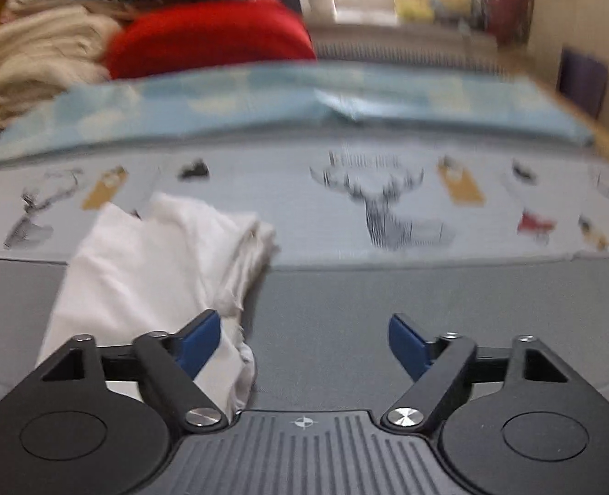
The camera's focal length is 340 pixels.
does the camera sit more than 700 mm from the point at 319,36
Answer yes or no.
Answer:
yes
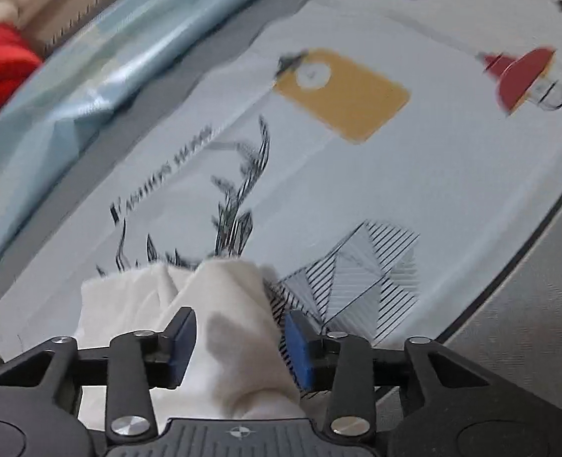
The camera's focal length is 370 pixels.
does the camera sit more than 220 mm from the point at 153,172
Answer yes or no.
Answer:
yes
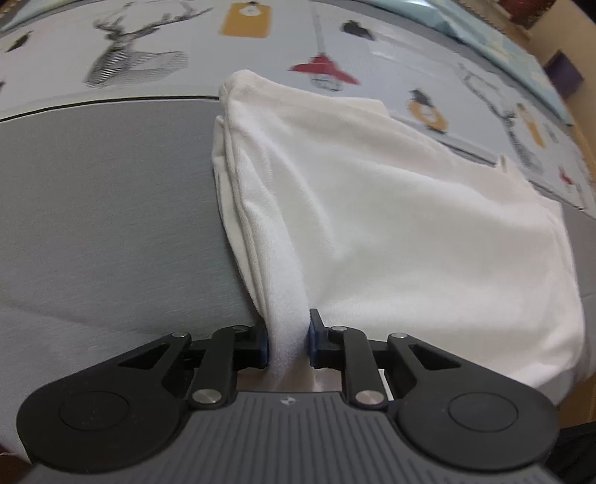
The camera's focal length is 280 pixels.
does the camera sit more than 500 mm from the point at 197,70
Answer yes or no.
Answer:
no
